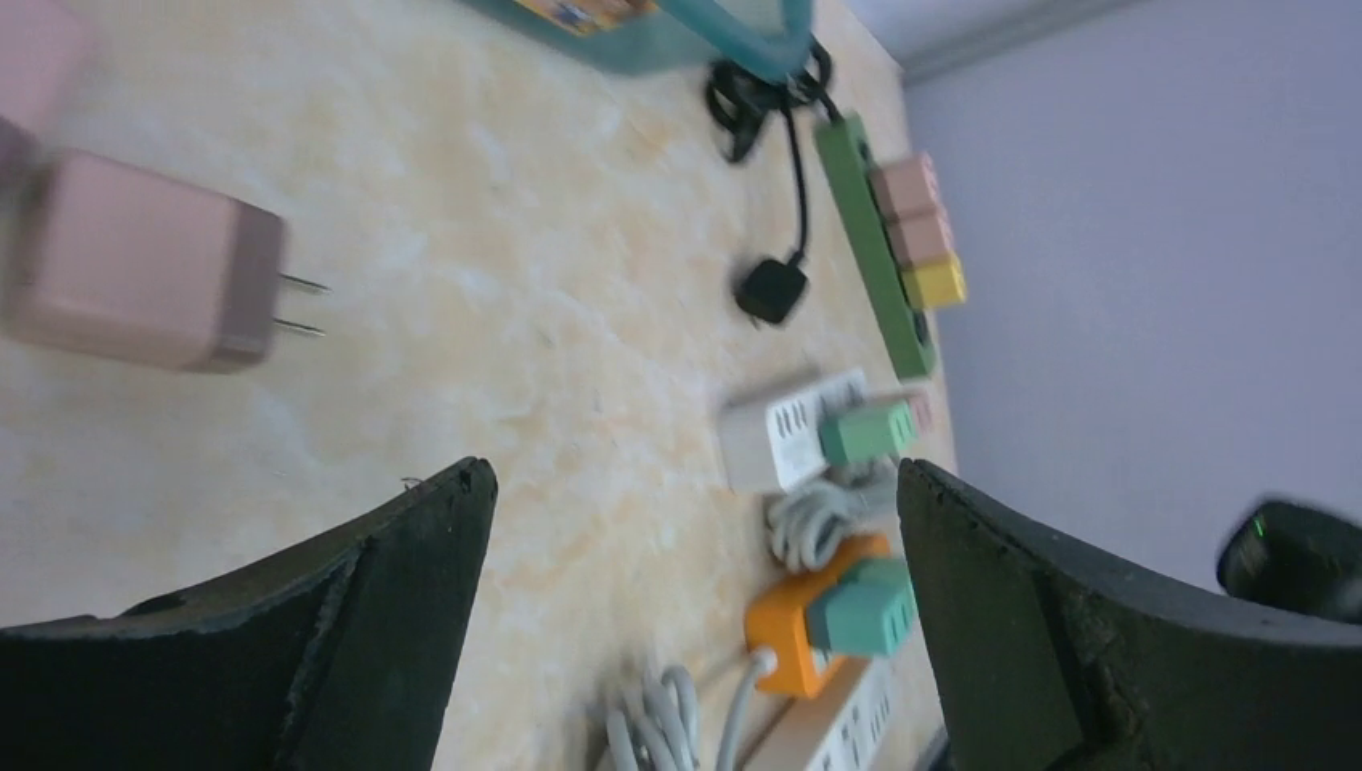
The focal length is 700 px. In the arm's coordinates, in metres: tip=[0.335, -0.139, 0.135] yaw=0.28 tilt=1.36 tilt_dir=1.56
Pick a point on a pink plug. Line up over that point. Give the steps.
Pink plug: pixel (137, 265)
Spot straight below the gripper: (385, 525)
Error right in the picture ≈ -0.085 m
Error up in the picture ≈ 0.043 m
Picture right, in the arm's axes = (cos(yaw), sin(yaw)) = (cos(0.28), sin(0.28)) = (0.961, 0.276)
Picture up, in the arm's axes = (-sin(yaw), cos(yaw)) = (-0.276, 0.961)
Move = error right × picture right + error up × picture up = -0.085 × (0.961, 0.276) + 0.043 × (-0.276, 0.961) = (-0.094, 0.018) m
Target = tip + move = (0.335, -0.139) + (-0.094, 0.018) = (0.241, -0.121) m
Distance to move = √((-0.094)² + 0.018²) = 0.096 m
Lined up to begin with (within 0.02 m)? 0.096 ≥ 0.02, so no
